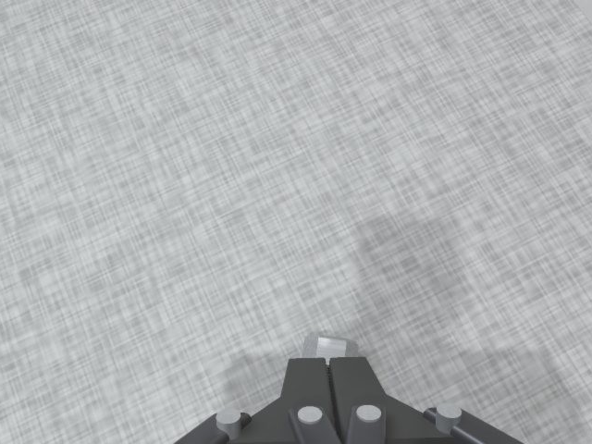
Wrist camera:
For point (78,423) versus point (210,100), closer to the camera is point (78,423).
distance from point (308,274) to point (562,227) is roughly 4 inches
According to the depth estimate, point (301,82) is 10 inches from the camera.
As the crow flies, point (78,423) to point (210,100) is 6 inches.
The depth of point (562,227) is 9 inches.
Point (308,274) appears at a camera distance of 9 inches.
